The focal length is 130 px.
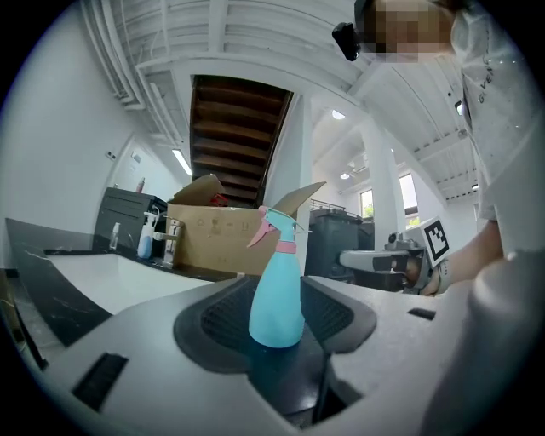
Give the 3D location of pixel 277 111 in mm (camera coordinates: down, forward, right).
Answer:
(-1418, 1434, 49)

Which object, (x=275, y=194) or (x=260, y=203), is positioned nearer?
(x=275, y=194)

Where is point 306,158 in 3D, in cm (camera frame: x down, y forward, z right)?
(-46.1, 95.2, 25.9)

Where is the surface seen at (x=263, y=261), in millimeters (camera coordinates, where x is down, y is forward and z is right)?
(185, 520, -42)

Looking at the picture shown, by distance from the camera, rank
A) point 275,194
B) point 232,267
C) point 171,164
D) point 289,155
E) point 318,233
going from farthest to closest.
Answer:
point 171,164
point 275,194
point 289,155
point 318,233
point 232,267

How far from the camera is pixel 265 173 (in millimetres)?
2034

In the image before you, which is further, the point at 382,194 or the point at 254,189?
the point at 254,189

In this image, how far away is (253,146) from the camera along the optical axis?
70.43 inches

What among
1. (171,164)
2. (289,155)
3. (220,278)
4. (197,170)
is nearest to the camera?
(220,278)

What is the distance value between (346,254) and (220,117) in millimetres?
2089

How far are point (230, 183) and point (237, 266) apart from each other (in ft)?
6.24

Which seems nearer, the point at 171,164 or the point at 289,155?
the point at 289,155

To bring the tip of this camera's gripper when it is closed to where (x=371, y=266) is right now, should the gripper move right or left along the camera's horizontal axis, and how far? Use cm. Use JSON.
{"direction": "right", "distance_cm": 12.1}

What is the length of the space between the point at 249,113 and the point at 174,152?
192.9 cm

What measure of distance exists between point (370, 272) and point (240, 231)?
0.45 metres

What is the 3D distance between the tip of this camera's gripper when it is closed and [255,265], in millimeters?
437

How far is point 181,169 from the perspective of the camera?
119.93 inches

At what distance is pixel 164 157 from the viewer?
2.32m

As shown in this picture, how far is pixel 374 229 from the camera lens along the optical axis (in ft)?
3.48

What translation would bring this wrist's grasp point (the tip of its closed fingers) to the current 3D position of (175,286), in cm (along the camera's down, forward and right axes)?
(14.2, 17.1, -28.0)

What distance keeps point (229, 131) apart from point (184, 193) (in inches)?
59.49

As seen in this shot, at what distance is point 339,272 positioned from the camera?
3.069ft

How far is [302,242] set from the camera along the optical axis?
32.35 inches

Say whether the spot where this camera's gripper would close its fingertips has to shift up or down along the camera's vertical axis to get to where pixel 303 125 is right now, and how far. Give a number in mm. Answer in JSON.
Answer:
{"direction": "up", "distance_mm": 898}

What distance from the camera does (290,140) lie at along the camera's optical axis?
1306 mm

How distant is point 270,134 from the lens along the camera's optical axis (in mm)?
1683

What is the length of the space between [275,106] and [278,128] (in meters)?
0.30
